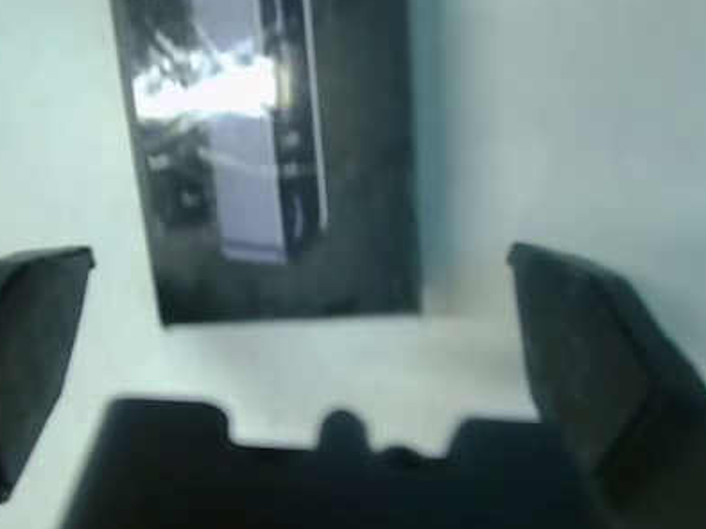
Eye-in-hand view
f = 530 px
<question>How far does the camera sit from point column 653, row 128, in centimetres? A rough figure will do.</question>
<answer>Approx. 11 cm.</answer>
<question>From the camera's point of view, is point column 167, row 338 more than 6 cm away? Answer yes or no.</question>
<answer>Yes.</answer>
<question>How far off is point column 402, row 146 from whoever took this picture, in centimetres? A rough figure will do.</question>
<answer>Approx. 11 cm.</answer>
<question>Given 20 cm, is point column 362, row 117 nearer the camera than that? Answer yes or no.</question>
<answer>Yes.</answer>
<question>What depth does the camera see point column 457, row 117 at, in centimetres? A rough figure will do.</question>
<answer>Approx. 12 cm.</answer>
